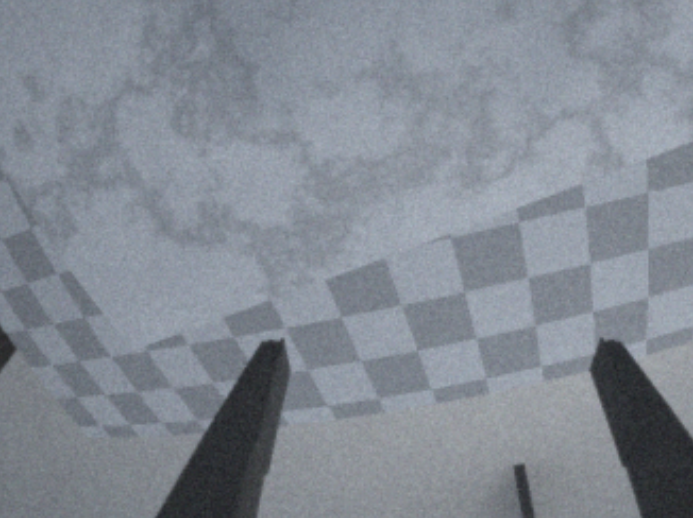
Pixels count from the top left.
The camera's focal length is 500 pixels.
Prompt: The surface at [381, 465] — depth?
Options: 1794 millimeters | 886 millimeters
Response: 1794 millimeters

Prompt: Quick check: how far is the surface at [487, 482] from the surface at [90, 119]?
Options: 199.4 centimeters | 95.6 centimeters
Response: 199.4 centimeters

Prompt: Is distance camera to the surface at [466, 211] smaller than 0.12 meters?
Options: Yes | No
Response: No

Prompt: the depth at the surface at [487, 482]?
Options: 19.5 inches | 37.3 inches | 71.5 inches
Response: 71.5 inches

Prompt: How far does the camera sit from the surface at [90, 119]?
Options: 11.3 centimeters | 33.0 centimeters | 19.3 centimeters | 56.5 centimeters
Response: 19.3 centimeters

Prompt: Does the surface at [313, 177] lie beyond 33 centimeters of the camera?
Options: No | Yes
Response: No

